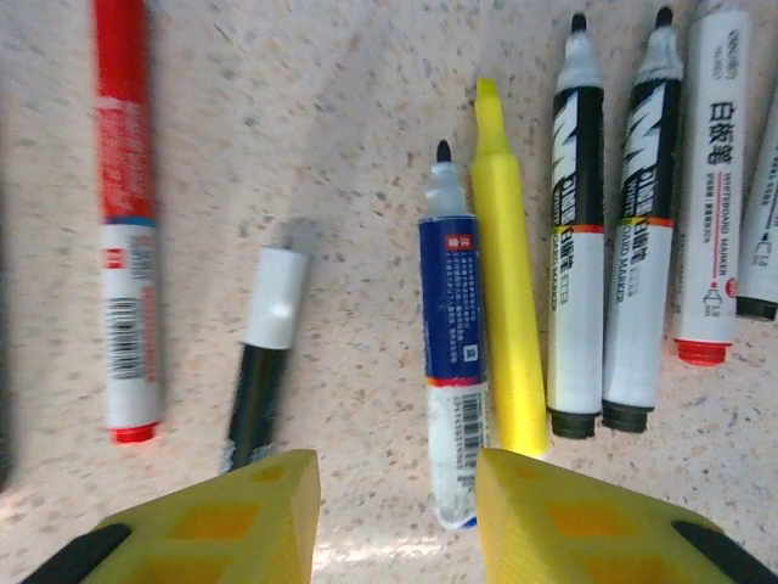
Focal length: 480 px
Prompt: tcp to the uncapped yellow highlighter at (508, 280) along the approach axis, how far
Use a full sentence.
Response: Counting only the direction the gripper points, the uncapped yellow highlighter at (508, 280) is ahead of the jaw tips by 63 millimeters.

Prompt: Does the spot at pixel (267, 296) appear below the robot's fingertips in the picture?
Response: No.

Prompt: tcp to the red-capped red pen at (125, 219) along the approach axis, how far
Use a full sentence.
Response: Counting only the direction the gripper points, the red-capped red pen at (125, 219) is ahead of the jaw tips by 74 millimeters.

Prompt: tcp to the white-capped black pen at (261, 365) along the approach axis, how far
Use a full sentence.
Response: Counting only the direction the gripper points, the white-capped black pen at (261, 365) is ahead of the jaw tips by 55 millimeters.

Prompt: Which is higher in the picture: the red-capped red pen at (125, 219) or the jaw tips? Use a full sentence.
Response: In the picture, the red-capped red pen at (125, 219) appears higher than the jaw tips.

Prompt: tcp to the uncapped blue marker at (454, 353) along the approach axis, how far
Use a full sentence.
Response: Counting only the direction the gripper points, the uncapped blue marker at (454, 353) is ahead of the jaw tips by 51 millimeters.

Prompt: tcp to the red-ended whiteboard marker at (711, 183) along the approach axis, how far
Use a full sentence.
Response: Counting only the direction the gripper points, the red-ended whiteboard marker at (711, 183) is ahead of the jaw tips by 75 millimeters.

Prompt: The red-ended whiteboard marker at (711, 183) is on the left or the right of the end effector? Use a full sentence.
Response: To reach the red-ended whiteboard marker at (711, 183), the hand has to go right.

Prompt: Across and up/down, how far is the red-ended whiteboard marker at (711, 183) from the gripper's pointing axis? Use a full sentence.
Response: It's 95 millimeters to the right and 40 millimeters up in the gripper's frame.

